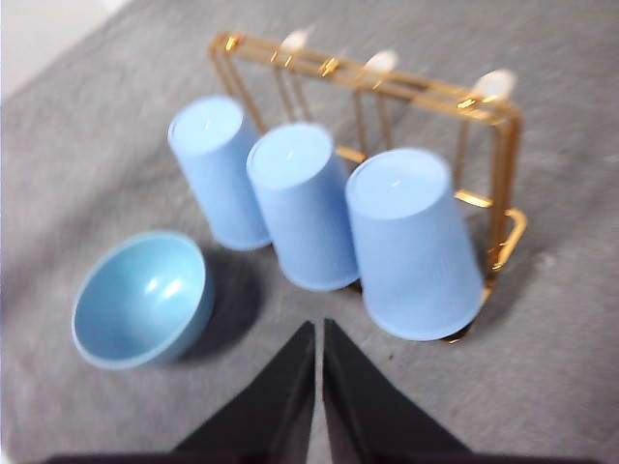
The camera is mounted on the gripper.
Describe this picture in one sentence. Three light blue cups hang upside down on a gold-coloured wire rack with white-tipped pegs, next to a blue bowl-shaped object on a grey surface, with a dark gripper at the bottom edge.
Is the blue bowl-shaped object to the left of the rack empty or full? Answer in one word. Empty
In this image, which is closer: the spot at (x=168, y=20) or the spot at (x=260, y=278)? the spot at (x=260, y=278)
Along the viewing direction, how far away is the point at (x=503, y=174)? 242 mm
